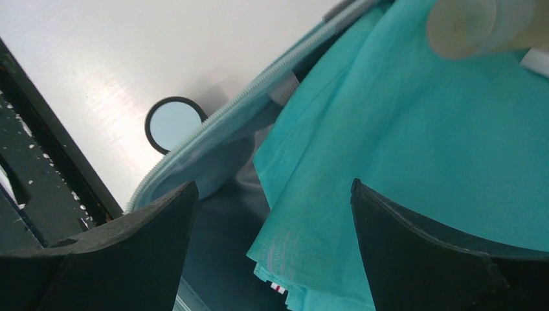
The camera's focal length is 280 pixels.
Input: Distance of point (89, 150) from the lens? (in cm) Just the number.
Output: 29.9
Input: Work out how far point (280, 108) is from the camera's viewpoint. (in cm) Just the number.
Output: 24.0
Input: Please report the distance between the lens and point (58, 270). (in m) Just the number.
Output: 0.054
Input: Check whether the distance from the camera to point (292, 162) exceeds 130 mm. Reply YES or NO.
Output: YES
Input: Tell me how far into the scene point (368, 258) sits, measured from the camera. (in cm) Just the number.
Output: 12.1
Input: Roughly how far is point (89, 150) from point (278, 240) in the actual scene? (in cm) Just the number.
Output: 24.9
